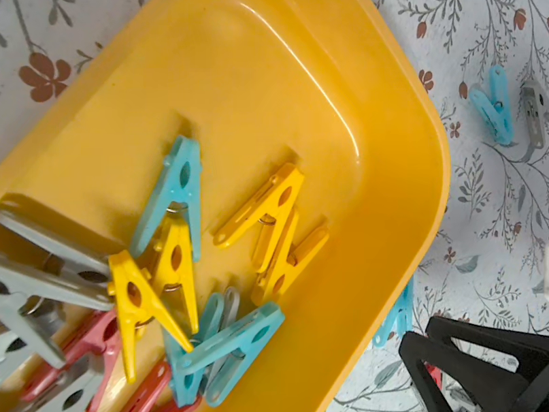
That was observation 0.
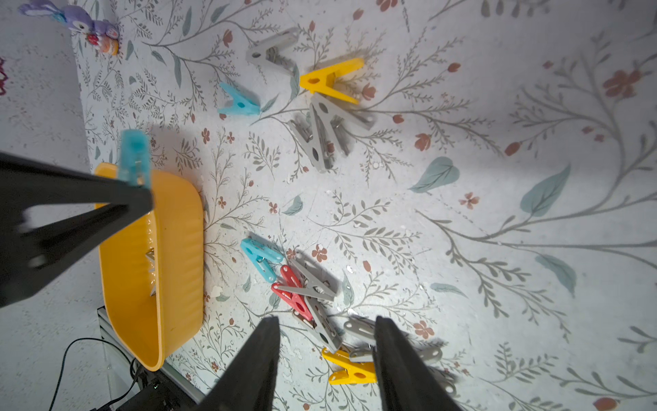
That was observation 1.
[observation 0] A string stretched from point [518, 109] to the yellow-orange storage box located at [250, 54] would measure 23.4 cm.
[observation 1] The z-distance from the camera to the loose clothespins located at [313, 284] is 21.7 cm.
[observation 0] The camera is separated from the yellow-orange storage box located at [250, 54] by 23.1 cm.
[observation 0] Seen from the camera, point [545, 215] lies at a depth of 39.1 cm.
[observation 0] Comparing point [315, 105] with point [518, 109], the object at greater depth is point [518, 109].
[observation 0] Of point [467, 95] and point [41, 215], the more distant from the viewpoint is point [467, 95].
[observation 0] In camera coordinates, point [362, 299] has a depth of 23.9 cm.
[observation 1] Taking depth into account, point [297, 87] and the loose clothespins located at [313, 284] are 17.2 cm apart.
